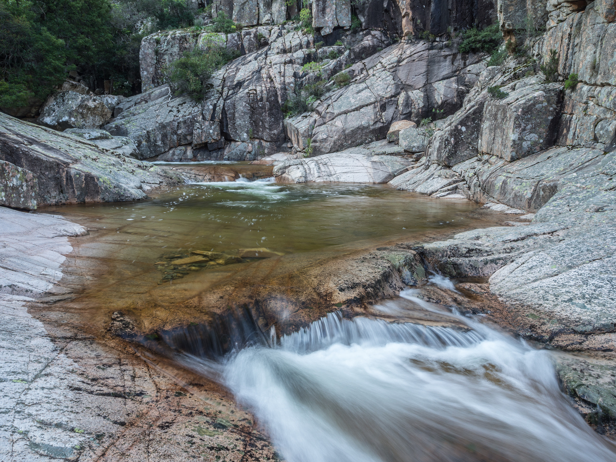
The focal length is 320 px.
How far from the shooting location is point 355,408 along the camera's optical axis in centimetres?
278

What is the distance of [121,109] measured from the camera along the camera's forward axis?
23.0 meters

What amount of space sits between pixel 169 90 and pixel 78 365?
26.4m

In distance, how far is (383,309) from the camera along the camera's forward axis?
3623mm

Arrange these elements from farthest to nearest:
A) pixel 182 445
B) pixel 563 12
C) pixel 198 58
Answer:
pixel 198 58
pixel 563 12
pixel 182 445

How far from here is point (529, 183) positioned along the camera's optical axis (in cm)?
726

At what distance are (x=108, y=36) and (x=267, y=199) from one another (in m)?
23.9

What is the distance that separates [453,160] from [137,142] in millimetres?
18853

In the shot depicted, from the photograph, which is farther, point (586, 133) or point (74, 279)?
point (586, 133)

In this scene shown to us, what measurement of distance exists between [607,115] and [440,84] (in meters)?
12.9

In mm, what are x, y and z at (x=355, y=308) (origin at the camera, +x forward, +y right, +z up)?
(3537, 513, -844)

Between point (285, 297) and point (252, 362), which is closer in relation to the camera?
point (252, 362)

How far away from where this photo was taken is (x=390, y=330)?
342 centimetres

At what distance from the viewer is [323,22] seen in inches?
866

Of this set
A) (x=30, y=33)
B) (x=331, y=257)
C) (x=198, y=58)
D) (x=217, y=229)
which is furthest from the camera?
(x=198, y=58)

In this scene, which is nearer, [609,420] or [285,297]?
[609,420]

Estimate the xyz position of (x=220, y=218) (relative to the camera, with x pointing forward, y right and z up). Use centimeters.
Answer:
(746, -200, 29)

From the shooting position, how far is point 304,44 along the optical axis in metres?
22.7

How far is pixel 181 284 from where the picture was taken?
373cm

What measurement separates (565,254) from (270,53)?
2405 centimetres

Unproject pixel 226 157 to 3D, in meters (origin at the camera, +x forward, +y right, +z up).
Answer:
(22.03, -5.50, 5.01)

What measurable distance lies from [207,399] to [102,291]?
1908 millimetres

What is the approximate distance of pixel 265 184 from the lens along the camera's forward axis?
13.7 metres
